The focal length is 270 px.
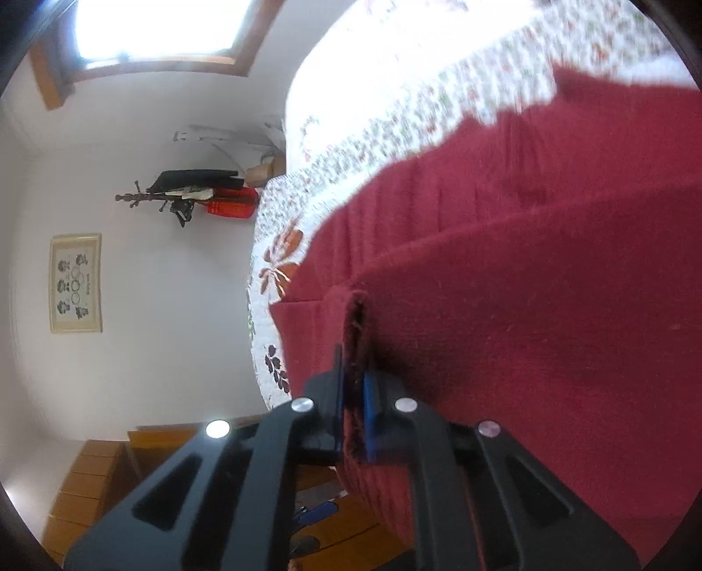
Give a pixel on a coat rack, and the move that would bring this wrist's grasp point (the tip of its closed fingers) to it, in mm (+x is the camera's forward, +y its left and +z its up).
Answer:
(184, 193), offset (1684, 1393, 819)

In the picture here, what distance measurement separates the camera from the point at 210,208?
2.11 m

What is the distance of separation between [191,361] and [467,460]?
101.52 inches

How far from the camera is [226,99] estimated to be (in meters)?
1.72

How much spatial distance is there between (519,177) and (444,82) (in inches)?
7.96

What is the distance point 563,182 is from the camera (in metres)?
0.09

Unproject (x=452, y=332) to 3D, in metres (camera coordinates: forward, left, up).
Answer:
(0.130, -0.051, -0.023)

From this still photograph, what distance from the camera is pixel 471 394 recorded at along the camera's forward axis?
0.12 metres

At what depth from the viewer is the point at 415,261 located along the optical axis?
0.14 m

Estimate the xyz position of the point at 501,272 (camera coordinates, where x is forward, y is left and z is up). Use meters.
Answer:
(0.108, -0.067, 0.007)

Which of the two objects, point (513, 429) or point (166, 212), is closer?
point (513, 429)

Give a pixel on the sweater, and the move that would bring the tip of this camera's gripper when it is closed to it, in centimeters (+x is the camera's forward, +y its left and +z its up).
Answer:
[549, 308], offset (-3.4, -8.5, 2.8)

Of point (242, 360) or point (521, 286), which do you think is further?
point (242, 360)

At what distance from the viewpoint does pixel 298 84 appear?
1001mm

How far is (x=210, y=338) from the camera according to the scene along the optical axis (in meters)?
2.19

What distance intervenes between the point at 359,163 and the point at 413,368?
25.0 centimetres

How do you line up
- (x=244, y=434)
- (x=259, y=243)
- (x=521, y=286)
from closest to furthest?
(x=244, y=434) < (x=521, y=286) < (x=259, y=243)

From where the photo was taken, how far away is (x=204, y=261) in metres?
2.17

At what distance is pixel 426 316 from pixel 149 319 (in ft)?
8.21
